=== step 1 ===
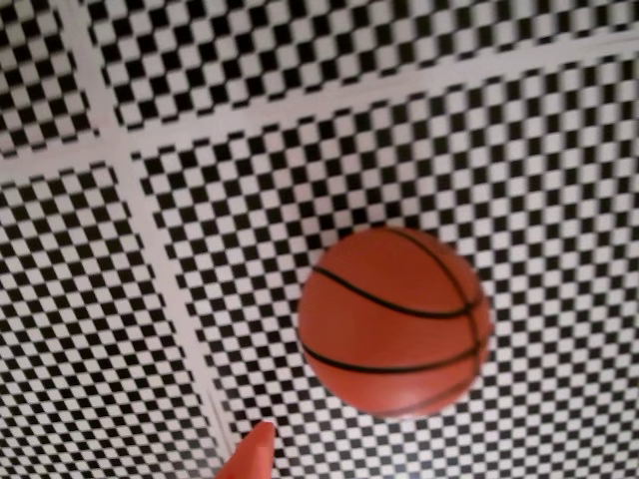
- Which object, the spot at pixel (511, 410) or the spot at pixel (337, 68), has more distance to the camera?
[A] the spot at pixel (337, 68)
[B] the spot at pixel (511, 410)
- B
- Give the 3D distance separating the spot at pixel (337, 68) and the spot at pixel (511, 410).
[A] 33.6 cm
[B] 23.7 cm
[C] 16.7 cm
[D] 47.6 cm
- C
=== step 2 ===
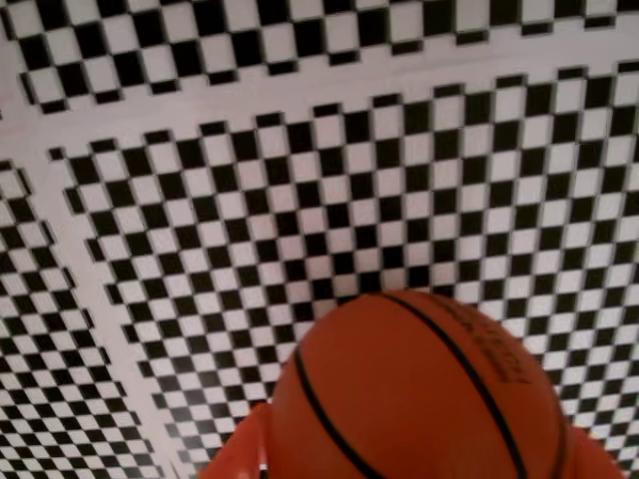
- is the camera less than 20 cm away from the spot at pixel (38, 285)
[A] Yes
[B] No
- A
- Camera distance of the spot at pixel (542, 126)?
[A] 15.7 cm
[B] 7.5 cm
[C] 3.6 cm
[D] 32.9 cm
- B
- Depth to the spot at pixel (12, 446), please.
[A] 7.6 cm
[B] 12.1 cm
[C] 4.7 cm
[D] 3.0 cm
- B
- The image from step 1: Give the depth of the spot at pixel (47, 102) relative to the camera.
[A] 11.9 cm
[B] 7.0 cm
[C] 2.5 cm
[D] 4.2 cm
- A
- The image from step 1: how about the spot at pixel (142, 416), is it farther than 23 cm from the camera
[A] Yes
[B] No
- B
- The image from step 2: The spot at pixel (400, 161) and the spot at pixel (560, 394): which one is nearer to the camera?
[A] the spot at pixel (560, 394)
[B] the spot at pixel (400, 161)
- B
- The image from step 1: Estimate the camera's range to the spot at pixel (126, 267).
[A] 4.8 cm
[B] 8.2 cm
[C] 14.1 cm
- C
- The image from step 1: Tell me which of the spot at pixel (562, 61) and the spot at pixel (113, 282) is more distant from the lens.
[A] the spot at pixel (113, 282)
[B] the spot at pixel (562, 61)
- A
